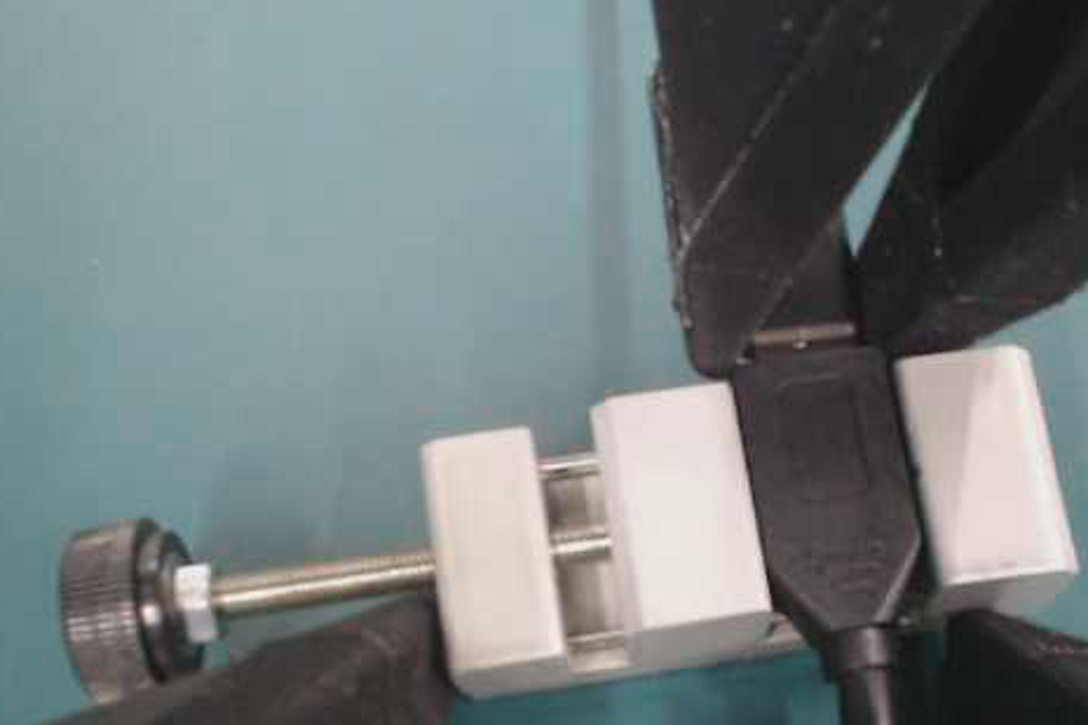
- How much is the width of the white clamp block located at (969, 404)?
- 0.015 m.
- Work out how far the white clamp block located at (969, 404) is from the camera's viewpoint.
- 0.163 m.
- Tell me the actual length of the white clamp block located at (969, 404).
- 0.029 m.
